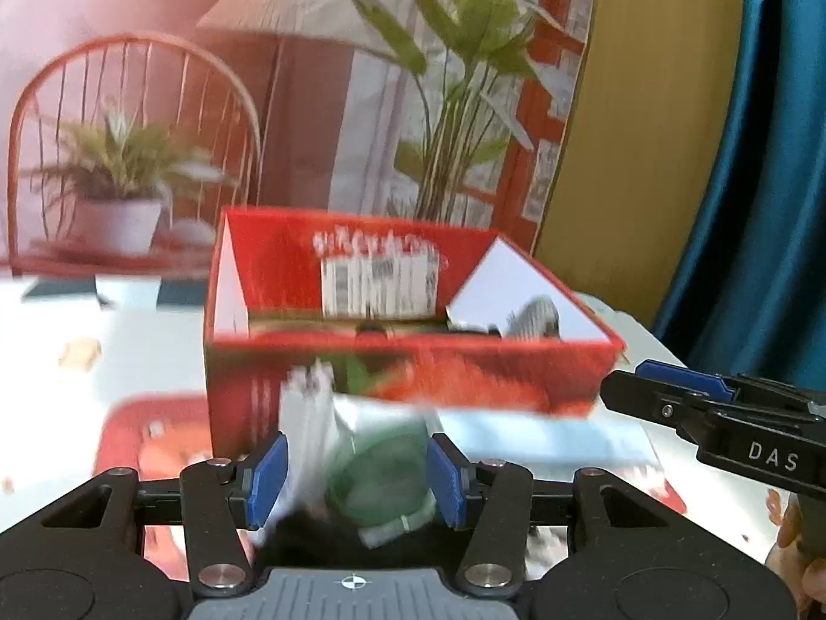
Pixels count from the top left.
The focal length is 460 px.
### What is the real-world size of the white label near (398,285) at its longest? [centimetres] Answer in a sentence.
The object referred to as the white label near (398,285) is roughly 13cm long.

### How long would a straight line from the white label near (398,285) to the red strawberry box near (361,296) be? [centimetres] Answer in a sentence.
The vector from the white label near (398,285) to the red strawberry box near (361,296) has a length of 4cm.

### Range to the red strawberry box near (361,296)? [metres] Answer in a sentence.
Relative to the camera, the red strawberry box near (361,296) sits at a depth of 0.48m.

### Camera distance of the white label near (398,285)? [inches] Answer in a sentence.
The white label near (398,285) appears at a camera distance of 19in.

